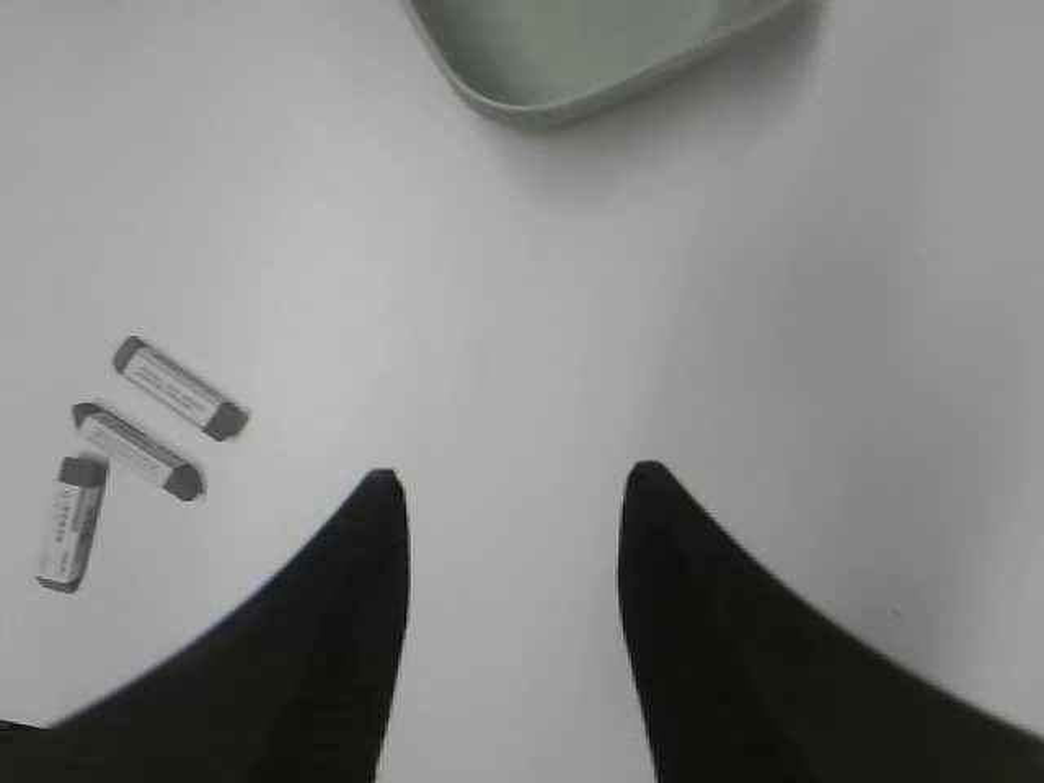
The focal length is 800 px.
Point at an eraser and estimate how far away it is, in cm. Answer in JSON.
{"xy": [139, 362], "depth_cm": 35.7}
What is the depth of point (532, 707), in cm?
38.0
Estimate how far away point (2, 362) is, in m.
0.367
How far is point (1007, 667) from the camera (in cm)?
37.9
